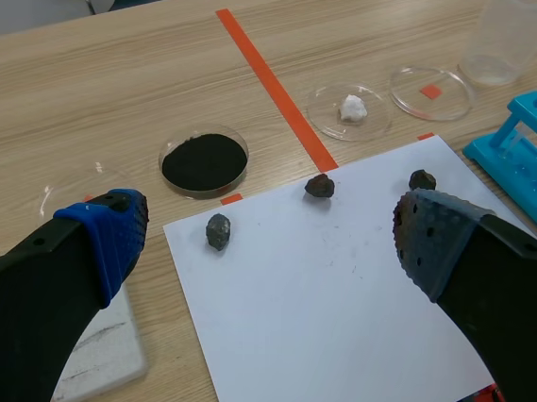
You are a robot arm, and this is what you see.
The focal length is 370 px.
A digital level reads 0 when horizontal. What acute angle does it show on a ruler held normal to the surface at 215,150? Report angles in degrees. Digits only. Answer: 88
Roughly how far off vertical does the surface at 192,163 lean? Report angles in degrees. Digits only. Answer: 88
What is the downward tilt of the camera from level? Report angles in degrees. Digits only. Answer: 54
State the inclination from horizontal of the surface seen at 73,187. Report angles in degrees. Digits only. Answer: 0
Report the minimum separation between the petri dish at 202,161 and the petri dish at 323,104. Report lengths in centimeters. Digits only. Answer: 8
